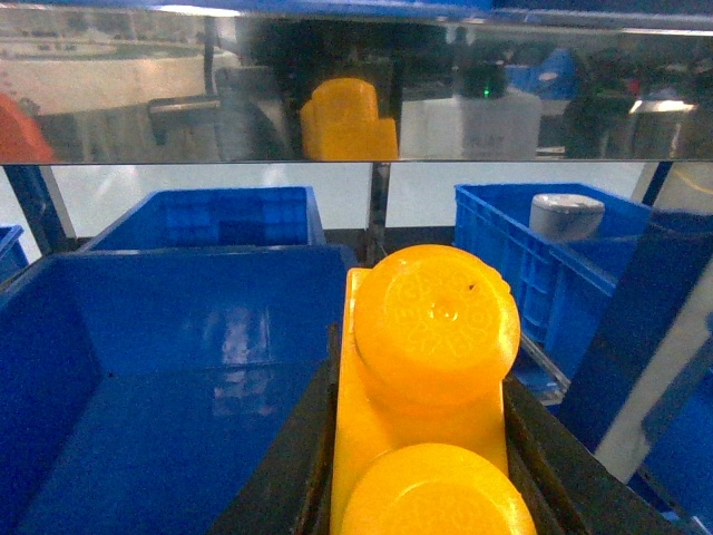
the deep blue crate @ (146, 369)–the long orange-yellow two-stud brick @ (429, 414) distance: 603 millimeters
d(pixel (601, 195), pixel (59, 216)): 1107 millimeters
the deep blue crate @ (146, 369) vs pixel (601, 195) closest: the deep blue crate @ (146, 369)
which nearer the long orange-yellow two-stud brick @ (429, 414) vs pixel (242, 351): the long orange-yellow two-stud brick @ (429, 414)
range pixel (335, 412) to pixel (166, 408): 530 millimeters
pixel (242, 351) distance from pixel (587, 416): 451 millimeters
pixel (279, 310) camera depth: 586 millimeters
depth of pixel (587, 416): 252 millimeters
